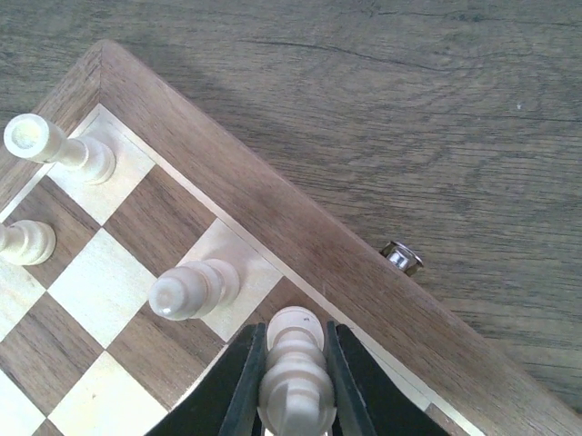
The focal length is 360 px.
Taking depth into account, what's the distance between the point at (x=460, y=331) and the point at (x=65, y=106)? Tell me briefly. roughly 6.4 inches
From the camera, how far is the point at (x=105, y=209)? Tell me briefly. 5.0 inches or so.
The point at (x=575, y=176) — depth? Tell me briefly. It's about 5.5 inches away.
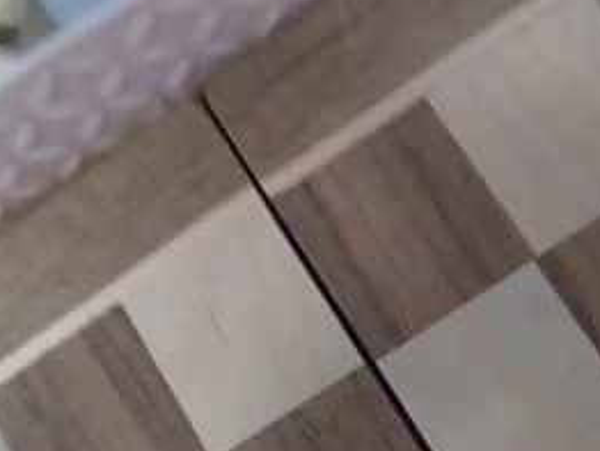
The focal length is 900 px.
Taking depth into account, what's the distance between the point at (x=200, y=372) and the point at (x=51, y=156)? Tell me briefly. roughly 1.8 inches
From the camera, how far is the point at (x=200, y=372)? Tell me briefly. 5.6 inches or so.
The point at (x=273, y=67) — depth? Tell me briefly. It's about 5.9 inches away.
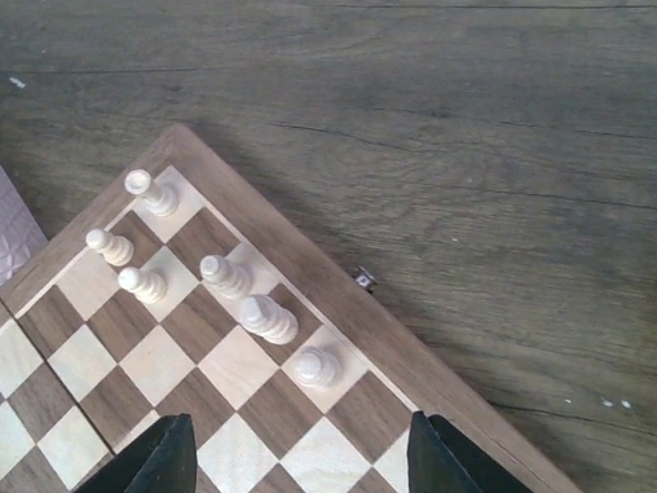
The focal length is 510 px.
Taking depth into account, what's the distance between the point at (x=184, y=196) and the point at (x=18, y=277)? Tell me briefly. roughly 4.2 inches
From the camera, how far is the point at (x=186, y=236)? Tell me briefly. 10.5 inches or so.
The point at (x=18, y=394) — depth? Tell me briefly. It's about 9.9 inches away.
